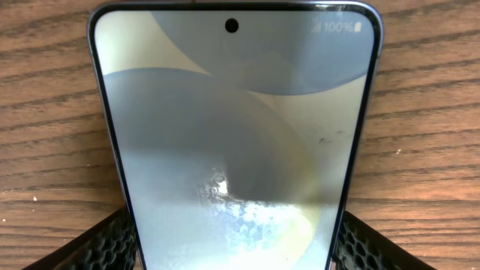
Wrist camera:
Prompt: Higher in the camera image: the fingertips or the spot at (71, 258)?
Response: the fingertips

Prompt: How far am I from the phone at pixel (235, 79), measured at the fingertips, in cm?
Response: 6 cm

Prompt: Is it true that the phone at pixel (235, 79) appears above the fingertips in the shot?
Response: yes

